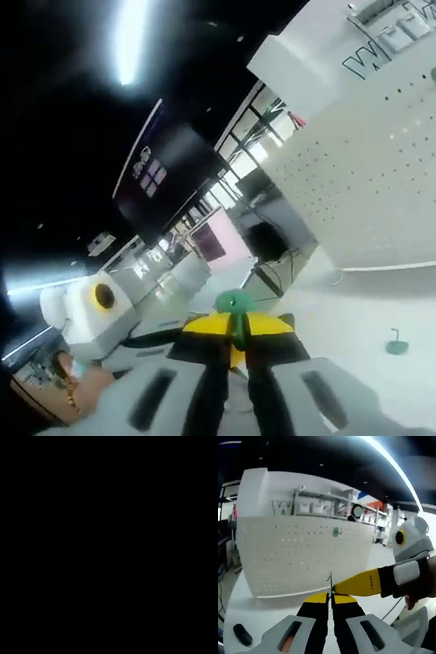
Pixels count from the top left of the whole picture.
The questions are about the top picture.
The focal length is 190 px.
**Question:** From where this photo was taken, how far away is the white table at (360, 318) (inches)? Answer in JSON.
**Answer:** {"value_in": 10.8}

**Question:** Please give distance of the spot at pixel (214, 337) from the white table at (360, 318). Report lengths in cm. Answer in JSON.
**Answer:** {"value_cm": 38.4}

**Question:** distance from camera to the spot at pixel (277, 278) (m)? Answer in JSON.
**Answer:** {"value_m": 2.355}

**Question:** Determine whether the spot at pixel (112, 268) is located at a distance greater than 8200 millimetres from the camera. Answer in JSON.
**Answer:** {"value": false}

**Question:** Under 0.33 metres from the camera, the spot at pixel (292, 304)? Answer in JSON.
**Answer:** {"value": false}

